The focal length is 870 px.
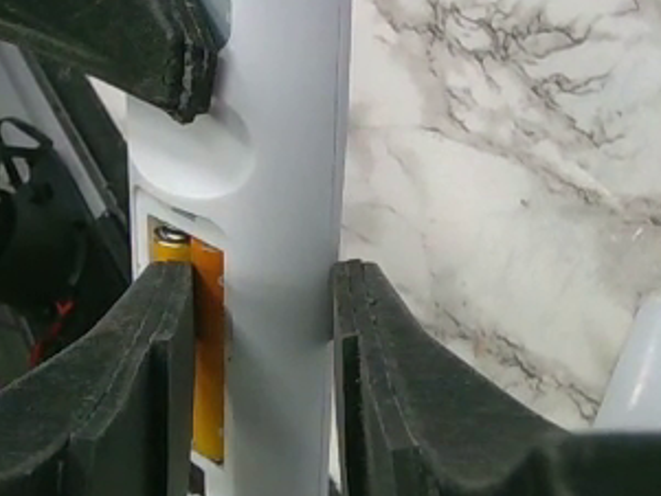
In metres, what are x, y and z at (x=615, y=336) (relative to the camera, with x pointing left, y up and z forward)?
(-0.115, -0.035, 0.355)

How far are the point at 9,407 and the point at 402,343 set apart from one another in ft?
0.143

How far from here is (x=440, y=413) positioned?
3.26 inches

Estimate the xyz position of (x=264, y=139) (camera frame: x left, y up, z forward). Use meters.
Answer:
(0.010, 0.017, 0.130)

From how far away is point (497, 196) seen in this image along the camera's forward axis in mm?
403

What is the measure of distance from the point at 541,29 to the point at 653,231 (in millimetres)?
119

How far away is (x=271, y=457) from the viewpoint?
155 mm

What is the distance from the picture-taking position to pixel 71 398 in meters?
0.088

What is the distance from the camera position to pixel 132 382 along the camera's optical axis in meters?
0.091

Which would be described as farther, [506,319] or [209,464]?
[506,319]

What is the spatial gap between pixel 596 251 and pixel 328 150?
0.261 metres

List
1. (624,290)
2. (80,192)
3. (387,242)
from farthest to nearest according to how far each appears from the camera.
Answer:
(80,192) → (387,242) → (624,290)

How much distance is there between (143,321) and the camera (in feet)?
0.364

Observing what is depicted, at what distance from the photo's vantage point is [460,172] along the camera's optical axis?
1.368ft

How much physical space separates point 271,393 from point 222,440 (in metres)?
0.014

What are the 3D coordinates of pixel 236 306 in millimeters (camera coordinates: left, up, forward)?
(16, -9, 143)

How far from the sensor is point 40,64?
643mm

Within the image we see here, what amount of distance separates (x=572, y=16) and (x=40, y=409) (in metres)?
0.379

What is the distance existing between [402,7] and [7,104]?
1.120 ft

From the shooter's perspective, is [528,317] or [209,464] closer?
[209,464]

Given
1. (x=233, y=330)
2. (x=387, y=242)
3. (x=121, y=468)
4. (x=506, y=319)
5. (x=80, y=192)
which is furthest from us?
(x=80, y=192)

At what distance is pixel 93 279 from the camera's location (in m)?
0.520
